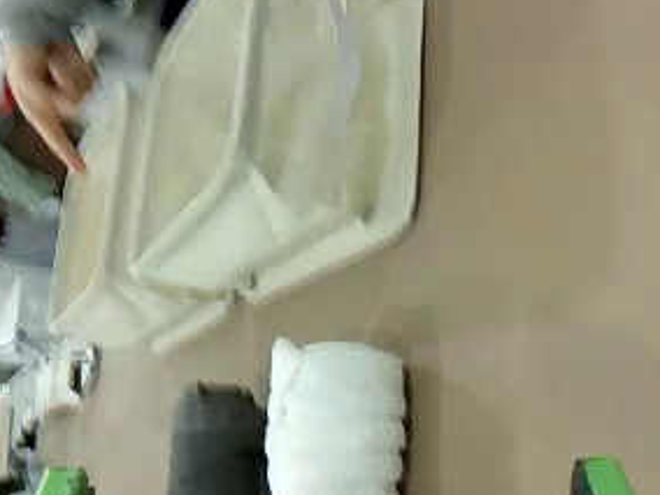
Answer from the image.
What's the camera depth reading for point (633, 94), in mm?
391
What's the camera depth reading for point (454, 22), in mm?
552
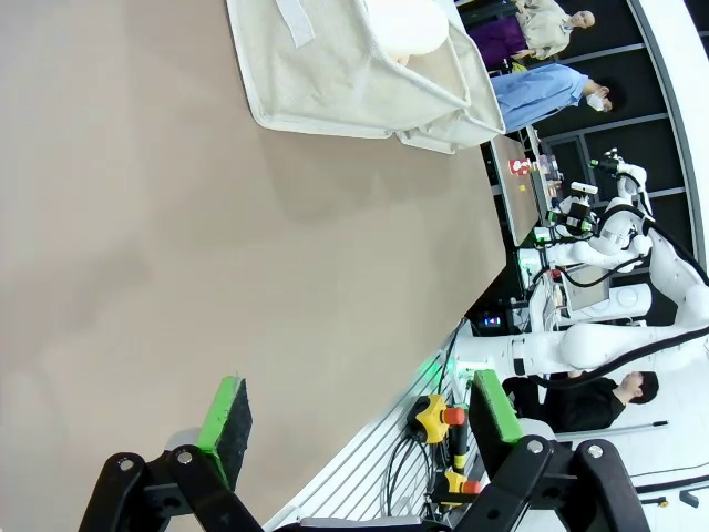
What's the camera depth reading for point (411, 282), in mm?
555
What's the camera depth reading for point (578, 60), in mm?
3345
